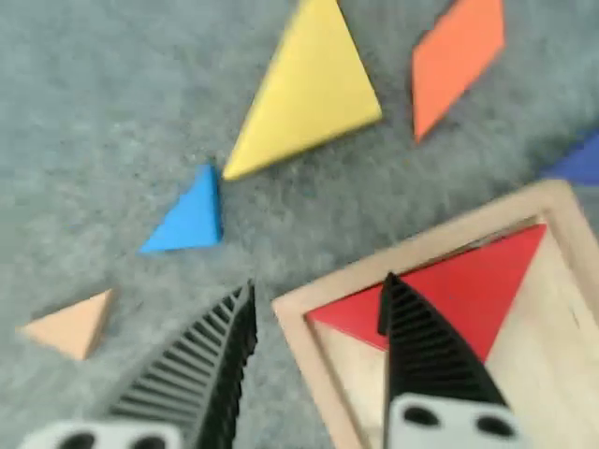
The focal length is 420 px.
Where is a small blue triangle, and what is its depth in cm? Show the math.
Pixel: (187, 220)
Opposite edges: (174, 206), (220, 239)
Size in pixels = √((220 − 174)² + (239 − 206)²) = 57 px
Physical size ≈ 1.9 cm
Depth = focal length × physical size ÷ size in pixels = 420 × 1.9 ÷ 57 = 14.0 cm
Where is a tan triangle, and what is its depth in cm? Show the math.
Pixel: (74, 325)
Opposite edges: (65, 308), (85, 358)
Size in pixels = √((85 − 65)² + (358 − 308)²) = 54 px
Physical size ≈ 2.2 cm
Depth = focal length × physical size ÷ size in pixels = 420 × 2.2 ÷ 54 = 17.1 cm
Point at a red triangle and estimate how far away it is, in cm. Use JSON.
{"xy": [468, 280], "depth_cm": 13.3}
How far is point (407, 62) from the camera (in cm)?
12.9
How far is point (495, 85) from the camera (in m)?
0.129
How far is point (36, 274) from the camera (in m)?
0.174
